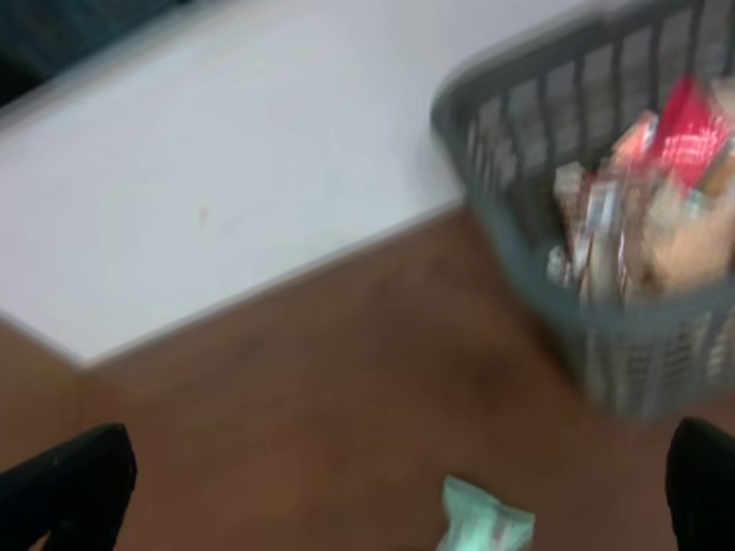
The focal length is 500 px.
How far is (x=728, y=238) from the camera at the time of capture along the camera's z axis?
44.9 centimetres

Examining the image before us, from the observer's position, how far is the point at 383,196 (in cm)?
70.8

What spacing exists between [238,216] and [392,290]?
0.24 m

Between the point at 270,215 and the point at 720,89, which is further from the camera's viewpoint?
the point at 270,215

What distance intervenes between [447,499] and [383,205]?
1.329 ft

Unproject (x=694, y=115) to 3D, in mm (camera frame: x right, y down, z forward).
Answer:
(289, -141, 436)

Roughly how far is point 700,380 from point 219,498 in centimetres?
53.3

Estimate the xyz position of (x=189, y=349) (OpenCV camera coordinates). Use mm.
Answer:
(-277, 115, 771)

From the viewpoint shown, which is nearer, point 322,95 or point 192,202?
point 322,95

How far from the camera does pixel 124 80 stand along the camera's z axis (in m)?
0.53

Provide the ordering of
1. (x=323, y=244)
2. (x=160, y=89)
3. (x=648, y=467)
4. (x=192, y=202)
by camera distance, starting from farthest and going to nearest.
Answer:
(x=323, y=244)
(x=192, y=202)
(x=160, y=89)
(x=648, y=467)

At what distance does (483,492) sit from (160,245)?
0.52 metres

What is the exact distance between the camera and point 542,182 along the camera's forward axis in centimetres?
52.9

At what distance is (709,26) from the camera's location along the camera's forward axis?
44.8 cm

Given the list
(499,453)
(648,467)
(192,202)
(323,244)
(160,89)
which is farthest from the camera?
(323,244)

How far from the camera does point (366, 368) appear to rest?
62.9 centimetres

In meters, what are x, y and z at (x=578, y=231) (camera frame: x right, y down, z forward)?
(0.214, -0.044, 0.504)

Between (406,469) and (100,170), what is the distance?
50.1 cm

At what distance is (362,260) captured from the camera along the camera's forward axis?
2.430ft

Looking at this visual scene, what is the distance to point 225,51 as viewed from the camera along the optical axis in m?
0.53

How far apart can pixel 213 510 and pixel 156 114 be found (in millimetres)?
470

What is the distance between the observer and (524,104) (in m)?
0.47

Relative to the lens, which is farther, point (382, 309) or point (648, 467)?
point (382, 309)
